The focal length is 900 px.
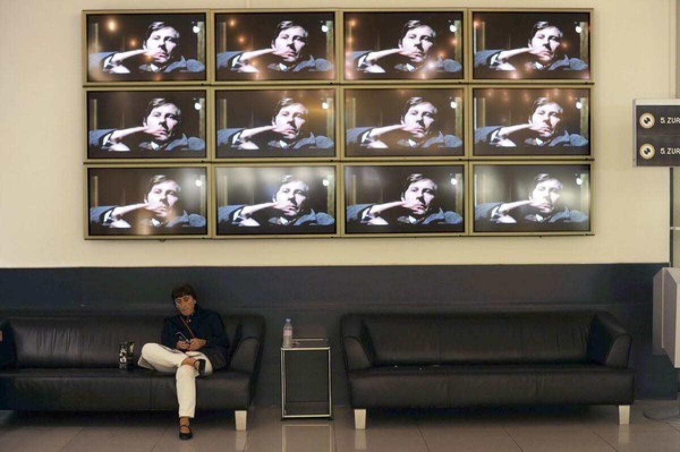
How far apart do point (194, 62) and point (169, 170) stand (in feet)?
2.89

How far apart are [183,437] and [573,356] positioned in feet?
9.96

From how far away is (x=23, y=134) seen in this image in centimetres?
726

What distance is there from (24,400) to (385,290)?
2845mm

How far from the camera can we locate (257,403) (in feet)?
23.7

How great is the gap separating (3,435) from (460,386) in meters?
3.23

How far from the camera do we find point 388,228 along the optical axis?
7.14m

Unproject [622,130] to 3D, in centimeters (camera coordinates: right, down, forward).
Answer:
(230, -78, 732)

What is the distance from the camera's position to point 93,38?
23.4 ft

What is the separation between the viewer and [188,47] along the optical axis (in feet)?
23.4

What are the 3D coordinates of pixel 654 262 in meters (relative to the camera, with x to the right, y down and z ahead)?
(2.58, 0.30, 7.38)

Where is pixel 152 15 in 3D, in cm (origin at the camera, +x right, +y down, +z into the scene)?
(-148, -167, 712)

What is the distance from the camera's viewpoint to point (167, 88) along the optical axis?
714 cm

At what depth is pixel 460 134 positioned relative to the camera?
716 centimetres

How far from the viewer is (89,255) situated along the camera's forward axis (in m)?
7.27

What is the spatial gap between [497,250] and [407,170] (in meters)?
1.00

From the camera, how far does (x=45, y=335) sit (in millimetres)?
6980

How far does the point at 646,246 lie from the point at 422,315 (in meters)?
1.95
